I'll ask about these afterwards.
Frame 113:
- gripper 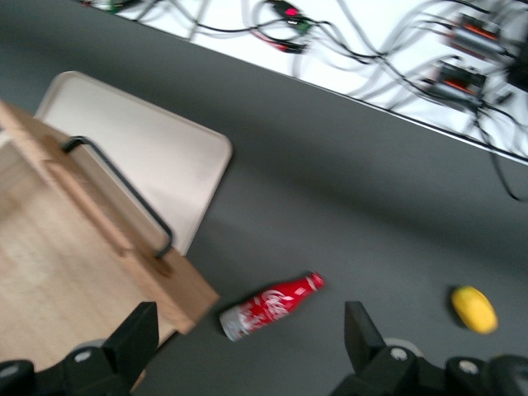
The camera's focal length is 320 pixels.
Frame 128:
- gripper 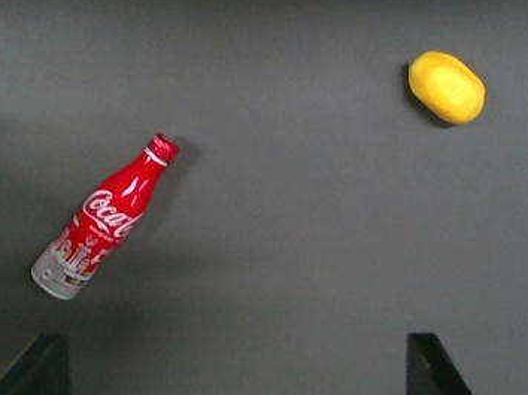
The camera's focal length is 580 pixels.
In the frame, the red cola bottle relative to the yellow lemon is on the left.
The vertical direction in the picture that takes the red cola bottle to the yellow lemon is up.
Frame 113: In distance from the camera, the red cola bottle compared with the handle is farther.
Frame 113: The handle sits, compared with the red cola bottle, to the left in the photo.
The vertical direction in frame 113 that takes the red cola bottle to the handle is up.
